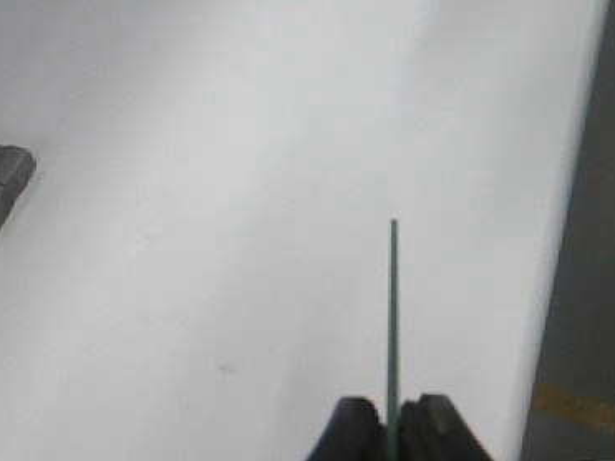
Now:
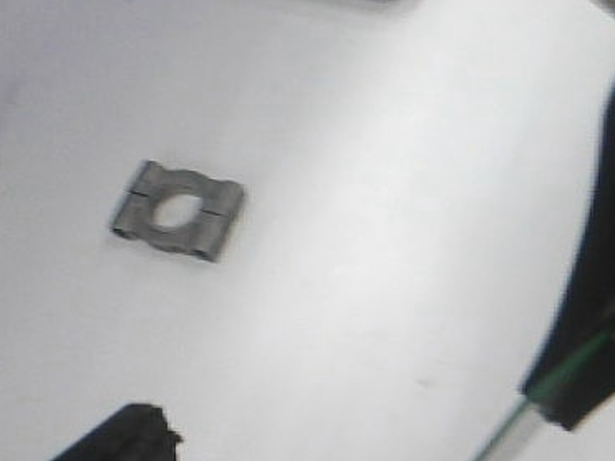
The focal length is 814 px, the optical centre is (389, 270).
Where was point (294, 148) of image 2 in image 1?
[93, 115]
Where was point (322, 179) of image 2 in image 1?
[124, 152]
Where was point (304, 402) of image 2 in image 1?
[89, 395]
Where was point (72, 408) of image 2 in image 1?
out of view
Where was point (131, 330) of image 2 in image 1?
out of view
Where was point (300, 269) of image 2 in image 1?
[93, 249]
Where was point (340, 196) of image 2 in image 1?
[143, 171]
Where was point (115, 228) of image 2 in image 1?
out of view
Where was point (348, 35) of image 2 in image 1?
out of view
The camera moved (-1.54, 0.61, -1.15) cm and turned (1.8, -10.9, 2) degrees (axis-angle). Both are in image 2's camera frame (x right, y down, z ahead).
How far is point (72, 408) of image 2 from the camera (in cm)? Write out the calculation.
Same point in image 1: out of view, so can't triangulate
Estimated depth ≈ 33.8 cm
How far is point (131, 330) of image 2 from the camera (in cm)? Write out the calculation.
Same point in image 1: out of view, so can't triangulate
Estimated depth ≈ 35.2 cm
